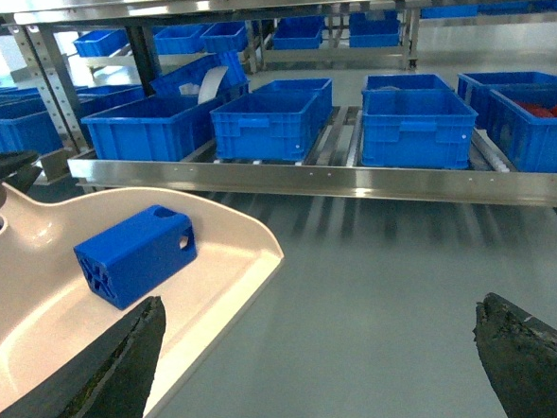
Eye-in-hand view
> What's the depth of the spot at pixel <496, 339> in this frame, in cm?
8.6 cm or so.
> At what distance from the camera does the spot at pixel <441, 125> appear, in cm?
The spot at pixel <441, 125> sits about 109.8 cm away.
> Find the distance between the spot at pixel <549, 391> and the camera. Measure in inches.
About 2.8 in from the camera.
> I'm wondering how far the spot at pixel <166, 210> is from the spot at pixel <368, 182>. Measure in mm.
Around 903 mm.
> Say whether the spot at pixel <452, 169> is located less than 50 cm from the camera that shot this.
No.
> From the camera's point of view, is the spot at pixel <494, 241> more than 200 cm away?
No.
